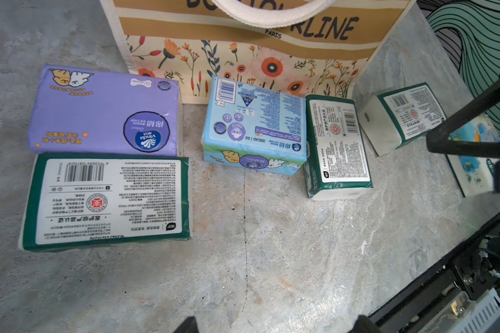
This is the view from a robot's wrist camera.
If a vertical line is drawn on the image halfway between the light blue pack at column 255, row 124 and the green pack at column 101, row 199, is the light blue pack at column 255, row 124 to its left or right? Answer in JSON.
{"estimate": "right"}
With y measured downward from the top of the image, whose center has the higher y number, the green pack at column 101, row 199 or the light blue pack at column 255, row 124? Answer in JSON.
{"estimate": "the green pack"}
Suppose the green pack at column 101, row 199 stays put and the gripper edges right from the camera's view. Does the gap between them shrink? Answer in JSON.
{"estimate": "no"}
Which side edge, right or left, would the purple pack at column 97, row 111 leave the frame through if it took the longest horizontal path out? Answer in JSON.
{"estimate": "right"}
Suppose the purple pack at column 97, row 111 and the light blue pack at column 255, row 124 swapped spots. In the image, which side of the light blue pack at column 255, row 124 would the purple pack at column 97, row 111 then be on: left or right? Answer in JSON.
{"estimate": "right"}
